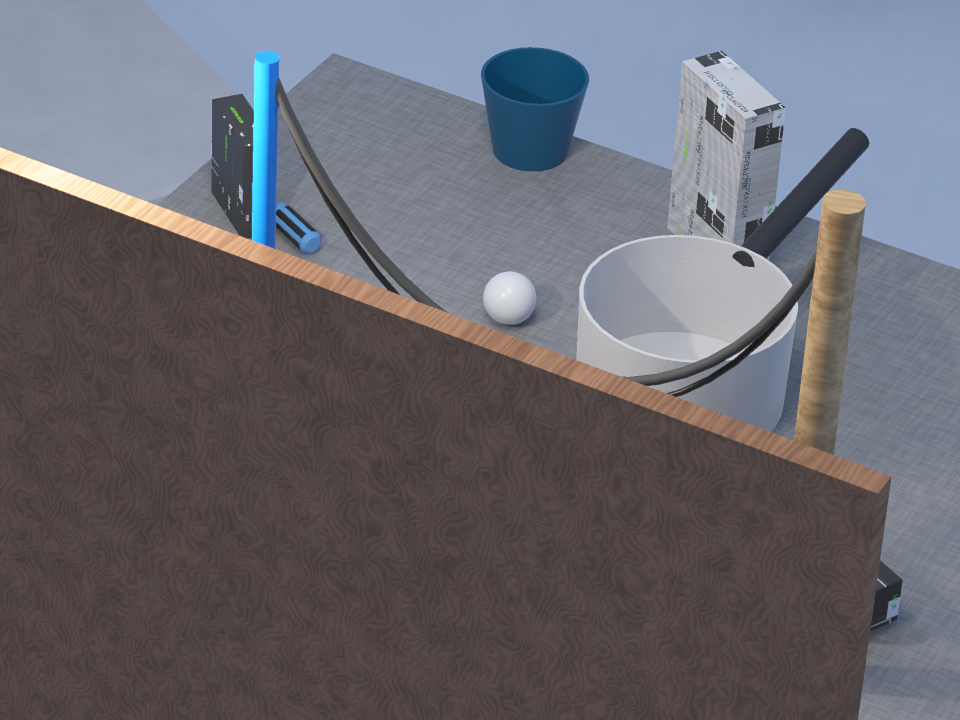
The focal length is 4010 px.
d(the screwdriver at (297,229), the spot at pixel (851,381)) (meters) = 0.47
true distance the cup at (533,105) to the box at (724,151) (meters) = 0.20
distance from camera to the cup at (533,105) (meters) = 3.35
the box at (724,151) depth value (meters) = 3.23
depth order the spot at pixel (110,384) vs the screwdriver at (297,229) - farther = screwdriver at (297,229)
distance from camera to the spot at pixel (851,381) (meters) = 3.19
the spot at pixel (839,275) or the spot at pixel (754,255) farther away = spot at pixel (754,255)
